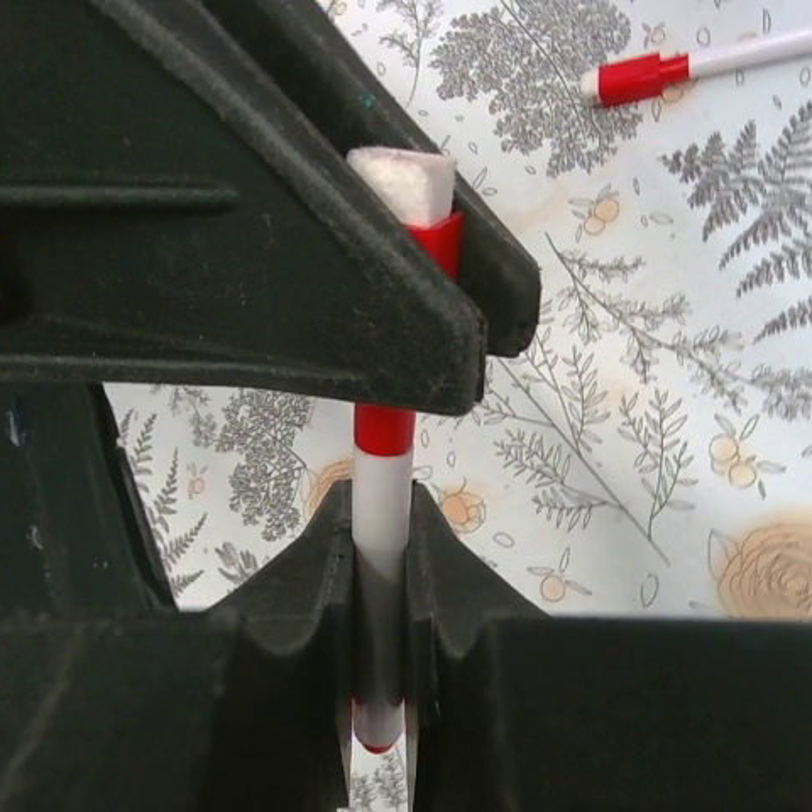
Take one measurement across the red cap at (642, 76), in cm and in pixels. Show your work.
Actual span ≈ 1.5 cm
Edges: (638, 58), (648, 97)
Apparent span = √((648 − 638)² + (97 − 58)²) = 40 px
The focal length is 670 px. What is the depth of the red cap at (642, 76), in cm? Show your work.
Depth = focal length × actual span / apparent span = 670 × 1.5 / 40 = 25.1 cm
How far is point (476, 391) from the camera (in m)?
0.08
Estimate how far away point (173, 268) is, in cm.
8.3
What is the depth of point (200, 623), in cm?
3.9
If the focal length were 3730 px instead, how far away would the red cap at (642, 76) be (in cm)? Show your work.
Depth = focal length × actual span / apparent span = 3730 × 1.5 / 40 = 139.9 cm
